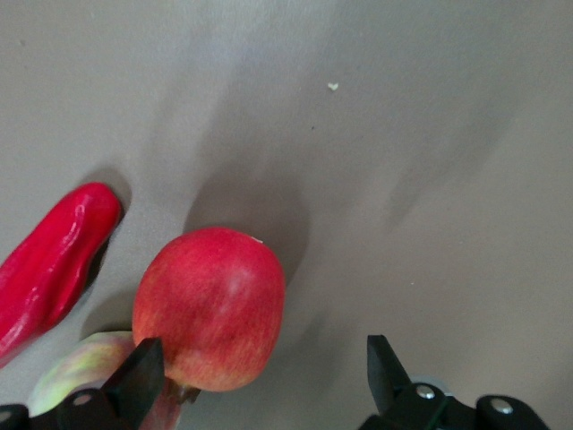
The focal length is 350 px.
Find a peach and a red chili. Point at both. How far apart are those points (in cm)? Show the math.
Peach: pixel (76, 367), depth ≈ 17.0 cm
Red chili: pixel (49, 264), depth ≈ 16.4 cm
Gap in the image plane ≈ 5.3 cm
Depth gap = 17.0 − 16.4 = 0.6 cm
Straight-line distance = √(gap in the image plane² + depth gap²) = √(5.3² + 0.6²) = 5.3 cm
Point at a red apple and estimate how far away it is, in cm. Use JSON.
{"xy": [210, 305], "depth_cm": 14.1}
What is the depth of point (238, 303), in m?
0.14
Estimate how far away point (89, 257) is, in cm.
17.6
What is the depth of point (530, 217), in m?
0.22
